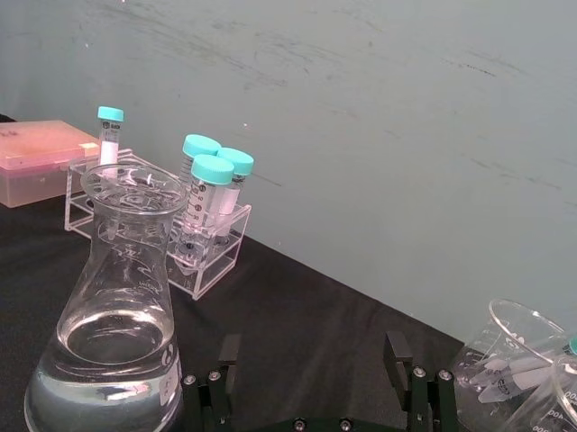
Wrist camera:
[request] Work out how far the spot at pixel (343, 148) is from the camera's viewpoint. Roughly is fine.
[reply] That's 0.65m.
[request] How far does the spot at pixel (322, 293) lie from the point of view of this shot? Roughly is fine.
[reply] It's roughly 0.39m from the lens.
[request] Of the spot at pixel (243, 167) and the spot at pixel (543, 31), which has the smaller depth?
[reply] The spot at pixel (243, 167) is closer.
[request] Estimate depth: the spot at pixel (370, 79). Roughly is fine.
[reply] About 0.60m.
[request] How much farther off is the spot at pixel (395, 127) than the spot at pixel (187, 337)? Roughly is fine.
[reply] The gap is 0.32m.
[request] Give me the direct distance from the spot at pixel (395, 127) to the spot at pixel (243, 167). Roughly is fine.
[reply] Close to 0.39m.
